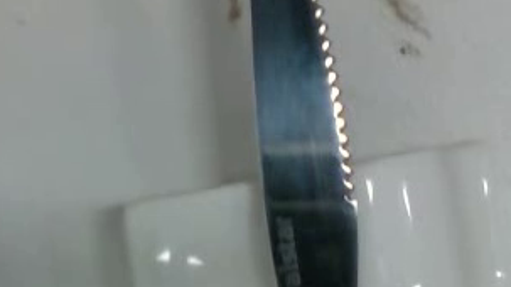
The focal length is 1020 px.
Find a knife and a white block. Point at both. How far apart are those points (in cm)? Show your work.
Knife: at (309, 211), depth ≈ 20.3 cm
White block: at (191, 255), depth ≈ 21.2 cm
Difference across the image ≈ 2.4 cm
Depth difference = 21.2 - 20.3 = 0.9 cm
Straight-line distance = √(difference across the image² + depth difference²) = √(2.4² + 0.9²) = 2.6 cm
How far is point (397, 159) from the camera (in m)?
0.204
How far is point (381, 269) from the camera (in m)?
0.204
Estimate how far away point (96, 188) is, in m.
0.228
